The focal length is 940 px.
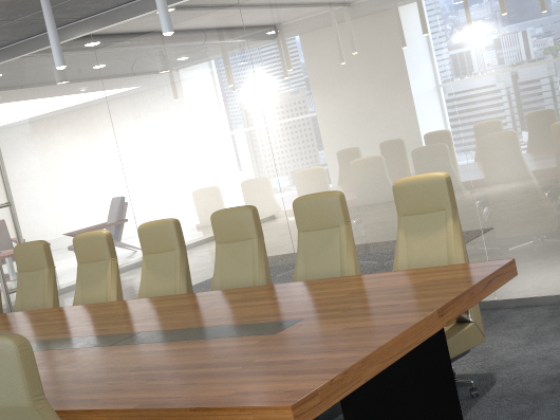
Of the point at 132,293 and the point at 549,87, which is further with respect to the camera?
the point at 132,293

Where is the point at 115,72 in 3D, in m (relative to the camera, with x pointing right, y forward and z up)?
(-1.73, 10.02, 1.45)

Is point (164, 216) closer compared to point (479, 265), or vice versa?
point (479, 265)

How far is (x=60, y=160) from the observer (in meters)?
10.8

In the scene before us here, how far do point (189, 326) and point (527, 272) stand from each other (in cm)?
343

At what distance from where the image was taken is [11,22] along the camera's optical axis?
941 cm

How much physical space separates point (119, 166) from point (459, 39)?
4205mm

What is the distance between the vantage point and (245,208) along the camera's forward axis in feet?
23.3

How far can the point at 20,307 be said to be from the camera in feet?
28.5

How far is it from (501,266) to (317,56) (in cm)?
387

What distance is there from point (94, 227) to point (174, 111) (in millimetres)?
1867

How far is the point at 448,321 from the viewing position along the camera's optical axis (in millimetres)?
4588

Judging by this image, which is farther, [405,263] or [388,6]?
[388,6]

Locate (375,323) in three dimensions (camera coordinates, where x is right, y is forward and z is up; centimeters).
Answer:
(46, 452, -55)

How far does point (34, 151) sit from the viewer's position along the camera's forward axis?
11.0m

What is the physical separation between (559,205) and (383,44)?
6.79 ft

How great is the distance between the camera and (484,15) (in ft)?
24.8

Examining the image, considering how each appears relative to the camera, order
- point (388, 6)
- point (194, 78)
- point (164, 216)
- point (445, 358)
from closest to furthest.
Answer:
point (445, 358)
point (388, 6)
point (194, 78)
point (164, 216)

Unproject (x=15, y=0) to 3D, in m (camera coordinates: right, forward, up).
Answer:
(-2.31, 8.35, 1.83)

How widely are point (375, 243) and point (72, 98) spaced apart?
399cm

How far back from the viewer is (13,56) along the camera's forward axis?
10843 millimetres

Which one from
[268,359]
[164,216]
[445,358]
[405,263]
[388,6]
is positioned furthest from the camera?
[164,216]

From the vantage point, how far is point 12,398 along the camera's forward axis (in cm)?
341
